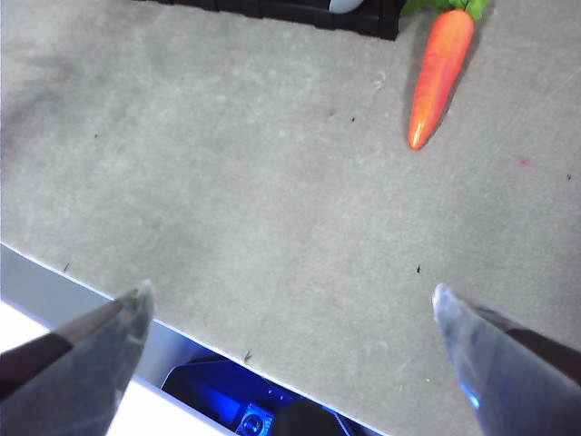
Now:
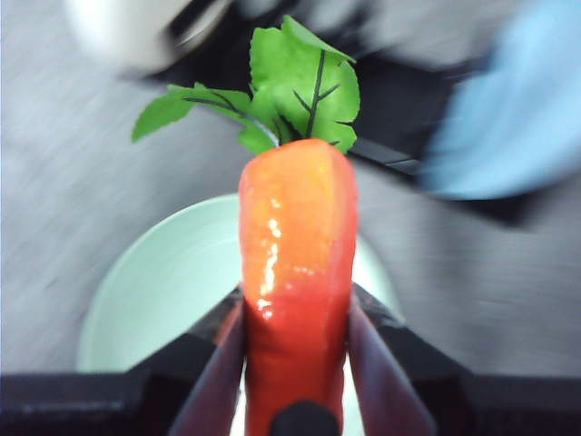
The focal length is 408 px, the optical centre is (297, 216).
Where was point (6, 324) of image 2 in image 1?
[71, 164]
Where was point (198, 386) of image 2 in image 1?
on the gripper
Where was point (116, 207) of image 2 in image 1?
[128, 82]
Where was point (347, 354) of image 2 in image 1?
on the gripper
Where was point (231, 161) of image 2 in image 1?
[203, 37]
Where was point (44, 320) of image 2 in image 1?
[96, 155]
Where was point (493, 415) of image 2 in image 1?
on the gripper
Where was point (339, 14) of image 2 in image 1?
out of view
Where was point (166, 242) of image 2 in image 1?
[168, 94]
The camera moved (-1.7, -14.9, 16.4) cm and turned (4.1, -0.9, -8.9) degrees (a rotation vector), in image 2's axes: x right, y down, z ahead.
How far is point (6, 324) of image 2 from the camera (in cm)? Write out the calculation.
In image 1: (71, 164)
Lens distortion: small
With the camera's turn undone = (71, 164) rotated by (-4.1, 0.9, 8.9) degrees = (90, 160)
Parallax in y = 160 - 324 = -164 px
Pixels from centre = 160 - 216 = -56 px
Depth = (focal length * move down - pixels from centre * move ahead) / parallax = (408 * (-14.9) - (-56) * 16.4) / (-164) = (-6079.2 - (-918.4)) / (-164) = -5160.8 / (-164) = 31.5 cm
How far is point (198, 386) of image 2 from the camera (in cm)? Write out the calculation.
In image 1: it moves with the camera, so can't triangulate
Depth ≈ 7.9 cm
